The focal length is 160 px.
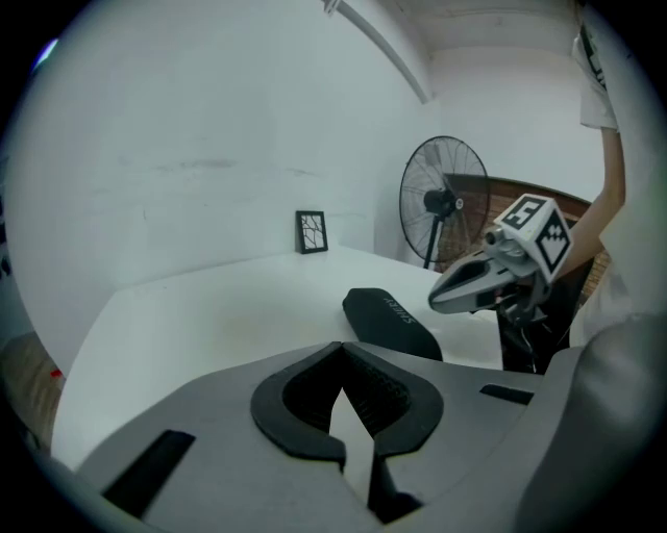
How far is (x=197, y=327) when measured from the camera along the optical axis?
0.590ft

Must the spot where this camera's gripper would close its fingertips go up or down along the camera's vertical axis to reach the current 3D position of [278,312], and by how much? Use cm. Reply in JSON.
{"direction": "down", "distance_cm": 2.5}

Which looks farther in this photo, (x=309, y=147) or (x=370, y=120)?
(x=370, y=120)

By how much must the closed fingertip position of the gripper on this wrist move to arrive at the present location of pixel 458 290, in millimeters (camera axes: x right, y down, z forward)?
(131, -23, 44)

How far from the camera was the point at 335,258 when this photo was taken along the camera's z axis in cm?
52.1

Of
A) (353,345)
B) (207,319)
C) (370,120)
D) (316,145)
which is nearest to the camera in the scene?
(353,345)

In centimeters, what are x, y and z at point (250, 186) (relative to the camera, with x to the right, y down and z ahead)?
(-25.3, -22.9, 39.7)

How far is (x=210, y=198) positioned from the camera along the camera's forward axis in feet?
1.080

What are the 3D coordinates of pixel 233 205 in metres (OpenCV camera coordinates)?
(-0.290, -0.167, 0.380)

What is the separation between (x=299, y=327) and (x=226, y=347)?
0.103 meters

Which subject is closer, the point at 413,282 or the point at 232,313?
the point at 232,313

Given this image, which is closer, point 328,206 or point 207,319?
point 207,319

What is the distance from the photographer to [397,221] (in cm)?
108.2

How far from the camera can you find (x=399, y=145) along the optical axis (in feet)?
2.920

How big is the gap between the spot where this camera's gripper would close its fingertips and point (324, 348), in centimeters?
2.2

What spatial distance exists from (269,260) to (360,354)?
1.429 feet

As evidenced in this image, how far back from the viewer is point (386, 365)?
6.8 cm

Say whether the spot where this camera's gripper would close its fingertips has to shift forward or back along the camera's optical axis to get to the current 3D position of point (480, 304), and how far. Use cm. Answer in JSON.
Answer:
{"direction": "forward", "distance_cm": 2.7}

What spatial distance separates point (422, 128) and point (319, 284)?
5.838ft

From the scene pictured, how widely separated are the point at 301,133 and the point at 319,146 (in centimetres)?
8.5

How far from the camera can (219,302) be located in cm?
24.4

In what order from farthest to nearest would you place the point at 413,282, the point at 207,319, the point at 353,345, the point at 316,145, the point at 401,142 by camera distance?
the point at 401,142, the point at 316,145, the point at 413,282, the point at 207,319, the point at 353,345

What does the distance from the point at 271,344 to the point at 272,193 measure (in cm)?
44.0

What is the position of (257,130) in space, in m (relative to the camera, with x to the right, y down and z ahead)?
(-0.236, -0.402, 0.353)

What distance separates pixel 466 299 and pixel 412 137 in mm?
1446

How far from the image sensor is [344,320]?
0.789 feet

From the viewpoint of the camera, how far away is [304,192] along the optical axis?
52.7cm
